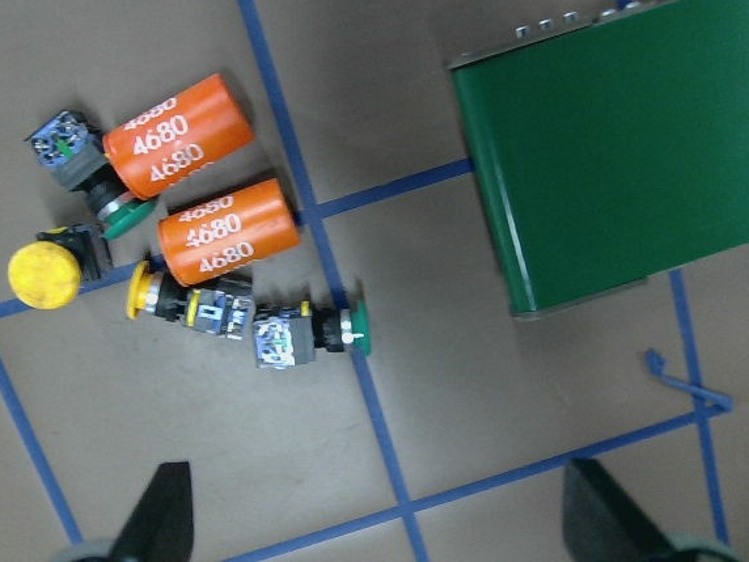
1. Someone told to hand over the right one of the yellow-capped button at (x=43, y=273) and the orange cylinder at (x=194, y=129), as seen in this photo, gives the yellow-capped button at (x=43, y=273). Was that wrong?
yes
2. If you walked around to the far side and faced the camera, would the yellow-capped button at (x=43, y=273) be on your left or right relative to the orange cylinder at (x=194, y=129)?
right
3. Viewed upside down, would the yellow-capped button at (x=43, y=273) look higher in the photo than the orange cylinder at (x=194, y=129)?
yes
